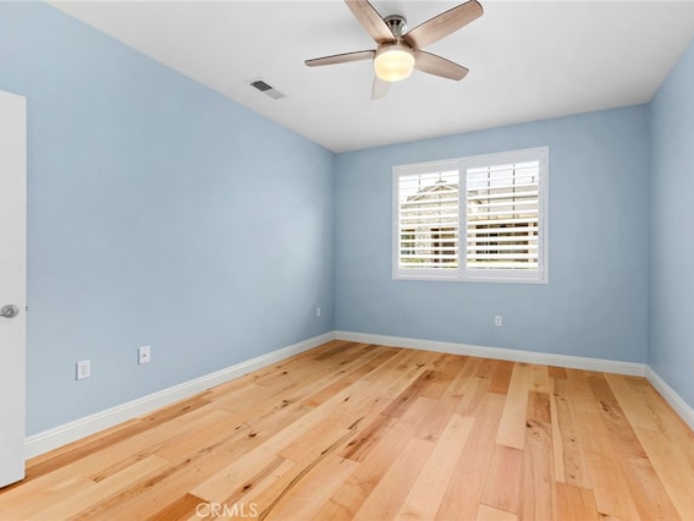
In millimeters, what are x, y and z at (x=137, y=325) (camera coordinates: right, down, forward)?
(-1595, 498, 2749)

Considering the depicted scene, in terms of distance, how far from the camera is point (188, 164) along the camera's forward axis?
3.13 meters

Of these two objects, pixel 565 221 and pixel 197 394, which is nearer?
pixel 197 394

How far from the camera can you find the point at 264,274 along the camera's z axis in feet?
13.1

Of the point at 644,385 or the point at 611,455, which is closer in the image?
the point at 611,455

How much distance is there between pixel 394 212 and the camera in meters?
4.84

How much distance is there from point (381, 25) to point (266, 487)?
2.64m

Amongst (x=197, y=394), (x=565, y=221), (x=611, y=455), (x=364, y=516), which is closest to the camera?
(x=364, y=516)

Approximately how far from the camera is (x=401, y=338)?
4.75 meters

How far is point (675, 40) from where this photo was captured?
8.03 ft

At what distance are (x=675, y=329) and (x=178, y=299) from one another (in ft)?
13.6

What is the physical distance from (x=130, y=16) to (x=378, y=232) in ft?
11.2

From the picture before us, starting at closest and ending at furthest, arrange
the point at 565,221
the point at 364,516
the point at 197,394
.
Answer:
the point at 364,516 → the point at 197,394 → the point at 565,221

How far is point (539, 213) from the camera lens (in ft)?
12.9

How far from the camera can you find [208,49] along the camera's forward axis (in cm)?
272

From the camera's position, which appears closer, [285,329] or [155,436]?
[155,436]

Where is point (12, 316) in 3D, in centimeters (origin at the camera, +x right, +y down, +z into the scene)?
(-178, 30, 195)

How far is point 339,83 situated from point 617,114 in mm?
2928

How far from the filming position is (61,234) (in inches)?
91.4

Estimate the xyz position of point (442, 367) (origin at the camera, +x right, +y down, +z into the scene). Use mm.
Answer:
(1067, 1183, 3856)

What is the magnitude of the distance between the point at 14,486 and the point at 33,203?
1557mm

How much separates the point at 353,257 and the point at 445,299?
1.45 m

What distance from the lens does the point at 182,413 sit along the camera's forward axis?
2.77 m
